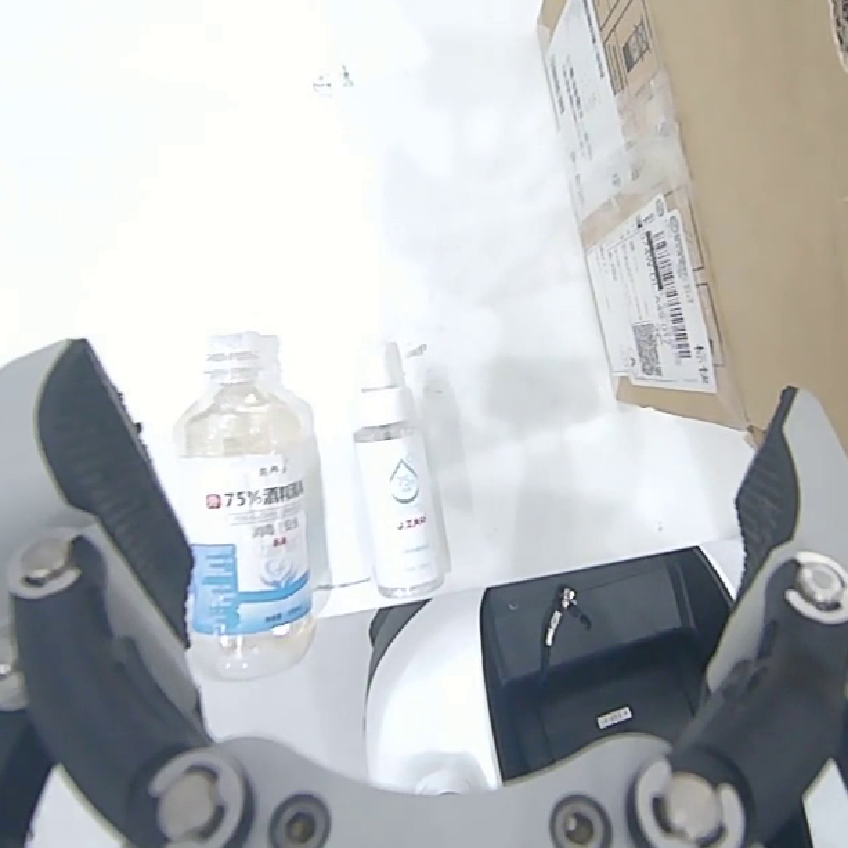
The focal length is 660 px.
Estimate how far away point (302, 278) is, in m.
0.393
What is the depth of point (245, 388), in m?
0.376
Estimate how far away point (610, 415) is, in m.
0.406
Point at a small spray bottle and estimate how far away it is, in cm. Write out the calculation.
Pixel: (407, 545)
Opposite edges: (372, 347), (416, 598)
Size in pixels = sqrt((416 - 372)^2 + (598 - 347)^2) = 255 px
Real size: about 14.4 cm
Depth = focal length * real size / size in pixels = 660 * 14.4 / 255 = 37.3 cm
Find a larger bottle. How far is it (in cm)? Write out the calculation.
Pixel: (241, 439)
Opposite edges: (236, 335), (246, 678)
Size in pixels = sqrt((246 - 236)^2 + (678 - 335)^2) = 343 px
Real size: about 18.5 cm
Depth = focal length * real size / size in pixels = 660 * 18.5 / 343 = 35.6 cm
